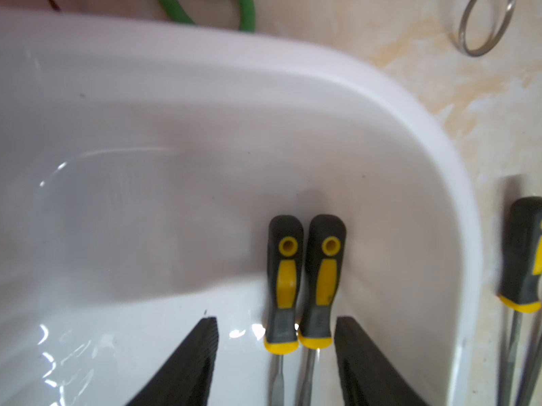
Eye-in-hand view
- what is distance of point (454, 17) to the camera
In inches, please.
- About 4.3 in.
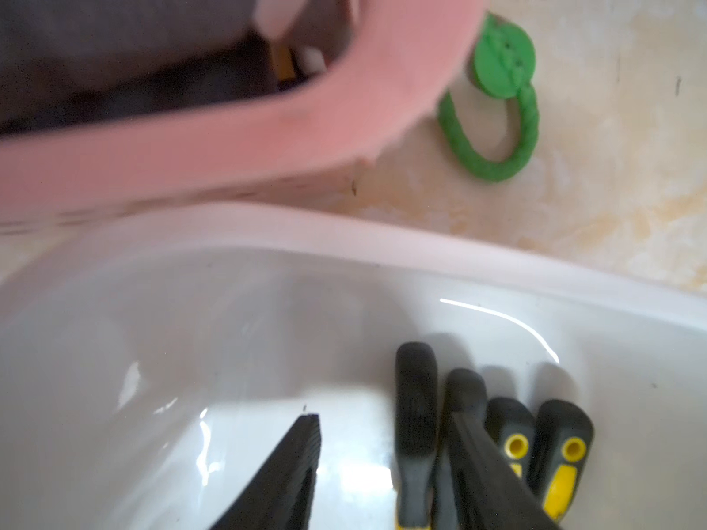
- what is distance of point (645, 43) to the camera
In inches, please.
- About 3.9 in.
